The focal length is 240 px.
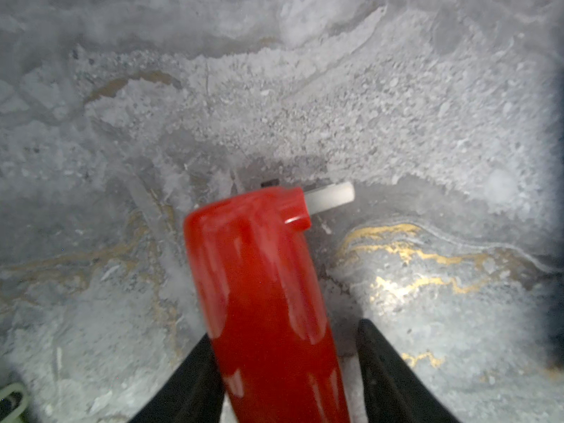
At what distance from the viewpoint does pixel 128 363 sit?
11.0 centimetres

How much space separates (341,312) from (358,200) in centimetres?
4.3

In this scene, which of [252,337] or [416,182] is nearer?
[252,337]

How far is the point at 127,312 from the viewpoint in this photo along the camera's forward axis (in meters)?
0.106

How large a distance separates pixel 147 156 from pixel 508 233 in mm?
140

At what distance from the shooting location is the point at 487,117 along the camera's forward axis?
0.258 feet

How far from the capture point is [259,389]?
0.066m

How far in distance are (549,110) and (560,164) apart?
0.062 feet

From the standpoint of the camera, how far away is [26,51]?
3.59 inches

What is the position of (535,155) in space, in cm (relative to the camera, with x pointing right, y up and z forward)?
(9.1, 1.9, 7.9)

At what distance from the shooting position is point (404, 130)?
8.2 centimetres

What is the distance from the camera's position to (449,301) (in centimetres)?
9.1

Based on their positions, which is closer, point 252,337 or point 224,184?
point 252,337

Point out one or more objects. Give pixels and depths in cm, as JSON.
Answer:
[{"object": "worktop", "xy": [400, 109], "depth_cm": 8.1}, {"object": "red flashlight", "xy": [264, 292], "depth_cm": 6.2}]

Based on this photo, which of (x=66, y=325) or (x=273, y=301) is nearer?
(x=273, y=301)

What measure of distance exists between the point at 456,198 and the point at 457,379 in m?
0.070

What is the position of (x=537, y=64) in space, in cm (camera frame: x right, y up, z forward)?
(8.8, 4.7, 7.4)

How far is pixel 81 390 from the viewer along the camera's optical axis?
11.5 cm
